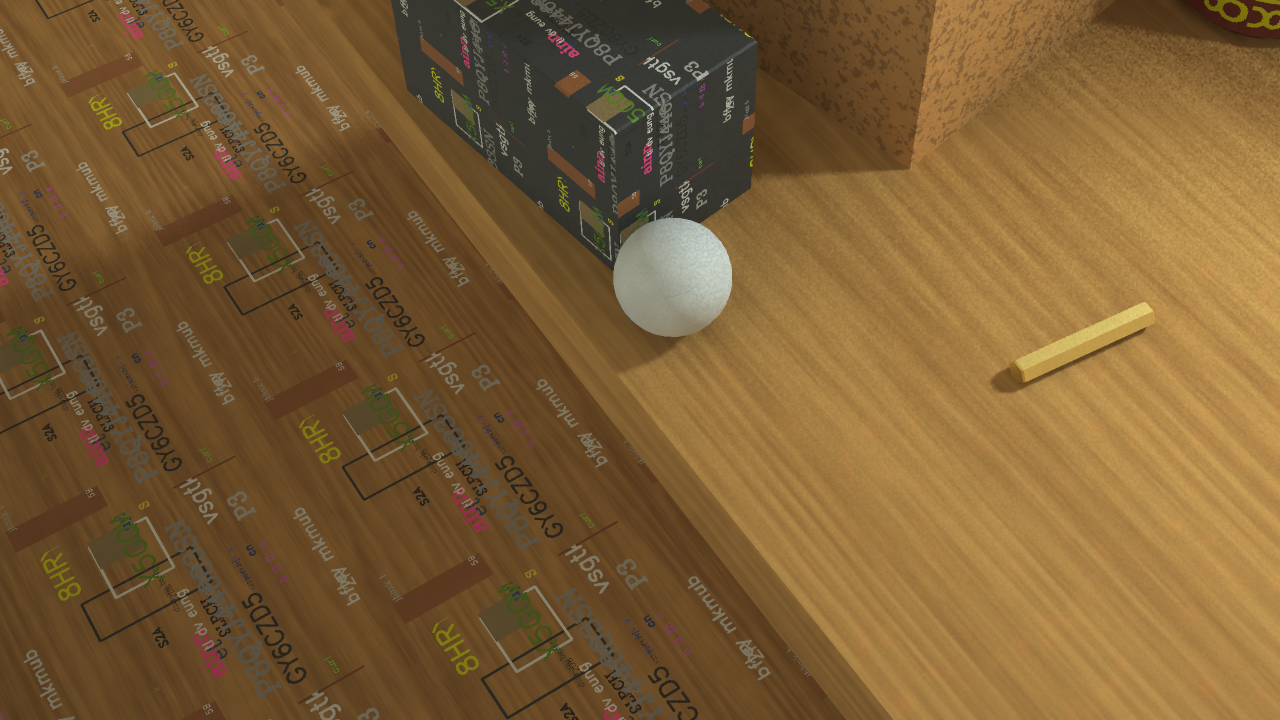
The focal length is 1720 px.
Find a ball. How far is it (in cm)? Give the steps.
Location: (672, 277)
Edge pixels: (613, 277), (731, 277)
Apparent size = 731 - 613 = 118 px
Real size ≈ 3.9 cm
Depth = focal length × real size / apparent size = 1720 × 3.9 / 118 = 56.8 cm
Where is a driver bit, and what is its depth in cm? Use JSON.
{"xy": [1082, 342], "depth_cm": 57.1}
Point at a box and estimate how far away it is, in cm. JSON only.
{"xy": [592, 103], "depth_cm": 55.1}
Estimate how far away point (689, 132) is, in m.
0.572
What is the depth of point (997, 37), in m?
0.617
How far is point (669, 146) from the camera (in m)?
0.569
